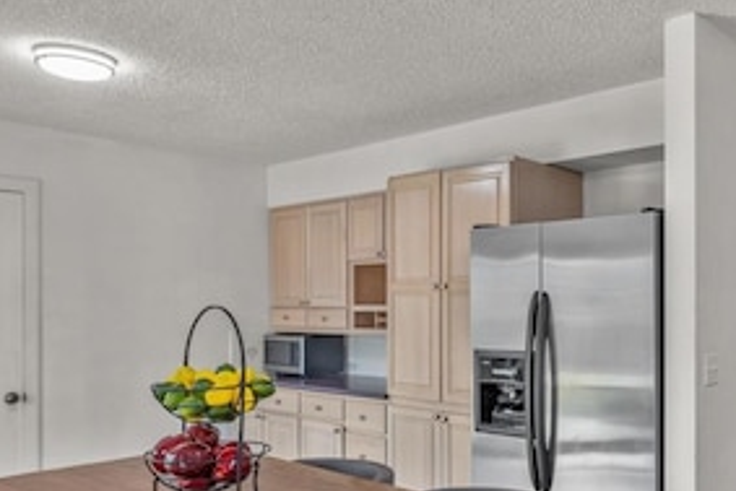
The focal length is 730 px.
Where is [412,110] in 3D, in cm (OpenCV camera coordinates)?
(27, -72, 410)

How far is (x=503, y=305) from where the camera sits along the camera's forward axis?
320 centimetres

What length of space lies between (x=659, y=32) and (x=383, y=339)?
3042mm

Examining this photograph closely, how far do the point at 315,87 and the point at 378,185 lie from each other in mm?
1281

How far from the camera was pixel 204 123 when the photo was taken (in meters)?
4.64

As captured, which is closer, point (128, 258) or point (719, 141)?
point (719, 141)

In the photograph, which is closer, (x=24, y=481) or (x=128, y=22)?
(x=24, y=481)

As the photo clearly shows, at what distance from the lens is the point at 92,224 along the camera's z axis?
5.13 m

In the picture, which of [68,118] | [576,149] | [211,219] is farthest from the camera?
[211,219]

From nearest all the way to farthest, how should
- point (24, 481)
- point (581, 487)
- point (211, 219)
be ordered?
point (24, 481) < point (581, 487) < point (211, 219)

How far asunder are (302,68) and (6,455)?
2.92 metres

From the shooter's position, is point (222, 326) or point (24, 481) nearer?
point (24, 481)

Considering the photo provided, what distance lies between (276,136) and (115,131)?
92cm

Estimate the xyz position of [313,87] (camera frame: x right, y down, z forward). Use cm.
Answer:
(-22, -75, 378)

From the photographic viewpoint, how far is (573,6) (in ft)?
8.31

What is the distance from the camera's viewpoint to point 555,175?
12.5 ft

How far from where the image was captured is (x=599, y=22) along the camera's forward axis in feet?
8.68

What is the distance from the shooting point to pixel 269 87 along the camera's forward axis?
12.6 feet

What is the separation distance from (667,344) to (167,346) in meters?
3.71

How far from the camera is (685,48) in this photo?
2.51 meters

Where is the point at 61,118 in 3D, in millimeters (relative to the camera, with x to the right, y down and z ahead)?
(-1622, -676, 4731)

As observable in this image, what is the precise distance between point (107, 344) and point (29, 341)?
0.42 meters

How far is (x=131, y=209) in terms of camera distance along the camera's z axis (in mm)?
5290
